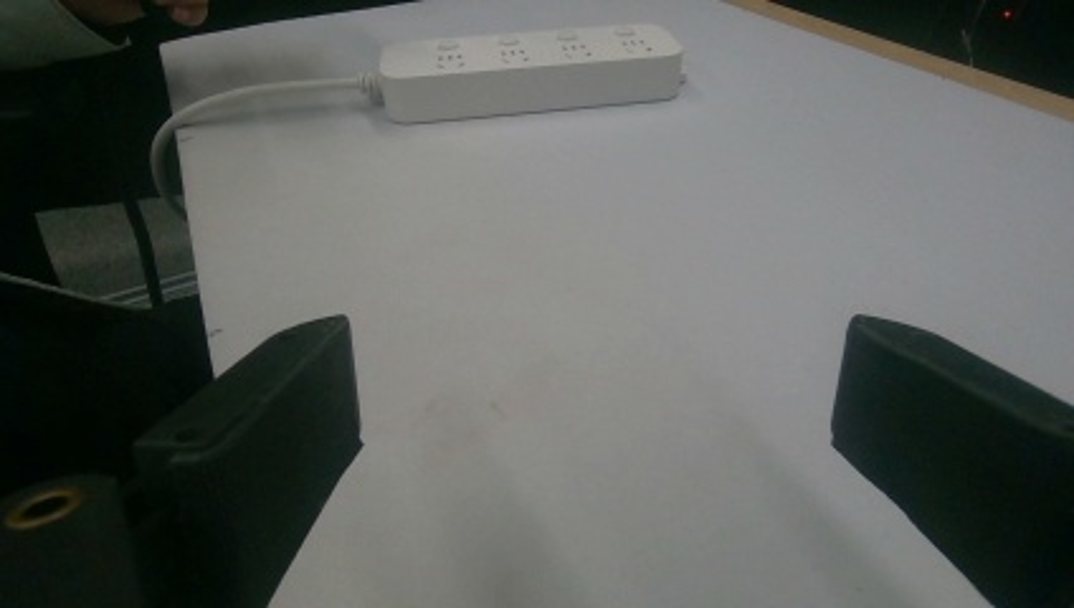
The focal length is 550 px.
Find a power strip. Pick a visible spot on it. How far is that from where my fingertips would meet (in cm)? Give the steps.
Where the fingertips would meet: pixel (579, 335), depth ≈ 11.2 cm
Power strip: pixel (474, 77), depth ≈ 34.7 cm
Ahead = object depth - fingertip depth = 34.7 - 11.2 = 23.5 cm
Right of the fingertips ≈ -4.7 cm
Down from the fingertips ≈ -14.9 cm
Straight-line distance = sqrt(ahead^2 + right^2 + down^2) = sqrt(23.5^2 + (-4.7)^2 + (-14.9)^2) = 28.2 cm
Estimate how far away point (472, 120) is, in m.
0.36
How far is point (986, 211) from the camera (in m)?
0.28
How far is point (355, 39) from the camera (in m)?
0.47
